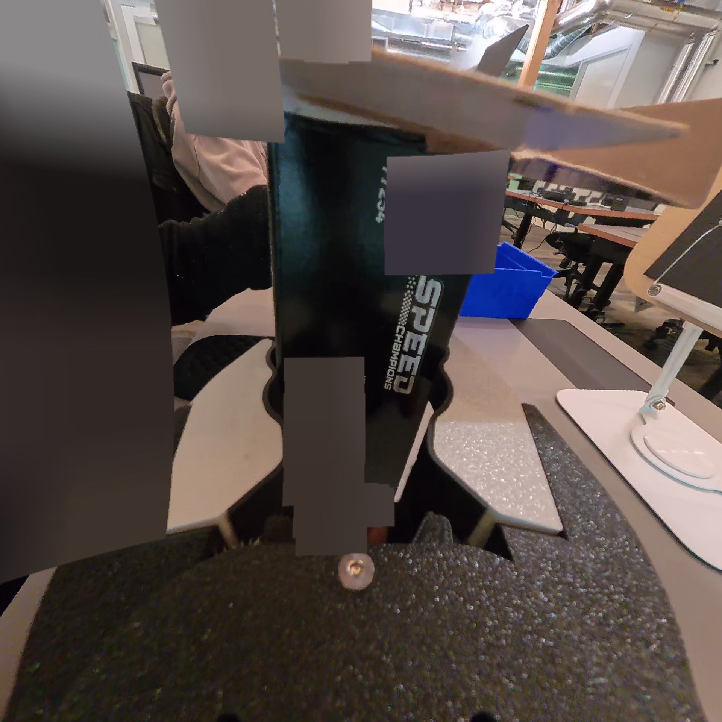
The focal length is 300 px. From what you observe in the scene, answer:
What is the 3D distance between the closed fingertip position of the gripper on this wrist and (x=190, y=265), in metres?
0.314

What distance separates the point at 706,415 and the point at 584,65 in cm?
722.4

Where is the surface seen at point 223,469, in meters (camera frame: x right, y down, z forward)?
(-0.032, 0.025, 0.071)

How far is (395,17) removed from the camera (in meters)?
4.807

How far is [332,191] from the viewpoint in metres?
0.074

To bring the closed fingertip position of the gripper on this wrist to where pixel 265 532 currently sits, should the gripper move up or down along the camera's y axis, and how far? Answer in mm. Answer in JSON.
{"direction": "down", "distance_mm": 42}

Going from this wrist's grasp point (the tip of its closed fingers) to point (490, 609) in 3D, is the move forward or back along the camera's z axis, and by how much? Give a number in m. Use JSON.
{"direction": "back", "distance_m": 0.099}

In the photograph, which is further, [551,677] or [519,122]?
[519,122]

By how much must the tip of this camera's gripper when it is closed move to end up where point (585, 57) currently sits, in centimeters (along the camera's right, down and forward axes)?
(349.6, -471.3, 456.8)

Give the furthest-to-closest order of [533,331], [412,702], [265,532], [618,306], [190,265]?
[618,306] → [533,331] → [190,265] → [265,532] → [412,702]

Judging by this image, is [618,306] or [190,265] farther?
[618,306]

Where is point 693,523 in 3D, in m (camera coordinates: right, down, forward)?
(0.306, 0.150, 0.279)

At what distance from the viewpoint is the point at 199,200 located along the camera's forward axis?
877 mm

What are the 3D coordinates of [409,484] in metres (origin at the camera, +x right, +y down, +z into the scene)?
(0.045, 0.115, 0.282)

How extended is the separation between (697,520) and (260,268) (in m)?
0.515

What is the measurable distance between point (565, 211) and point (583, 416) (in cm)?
245.0

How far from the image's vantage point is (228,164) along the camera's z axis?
31.27 inches

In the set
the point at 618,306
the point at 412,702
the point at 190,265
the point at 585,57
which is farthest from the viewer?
the point at 585,57

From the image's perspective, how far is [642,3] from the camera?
3.316m

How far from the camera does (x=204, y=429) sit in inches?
3.18

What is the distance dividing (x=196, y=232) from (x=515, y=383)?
0.461 metres

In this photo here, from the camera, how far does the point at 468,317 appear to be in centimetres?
60.0

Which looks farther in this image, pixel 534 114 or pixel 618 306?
pixel 618 306

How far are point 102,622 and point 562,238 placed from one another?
9.335 ft

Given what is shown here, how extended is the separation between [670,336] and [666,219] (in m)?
2.562

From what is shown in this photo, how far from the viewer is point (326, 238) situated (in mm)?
80

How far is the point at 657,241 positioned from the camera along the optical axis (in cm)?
34.7
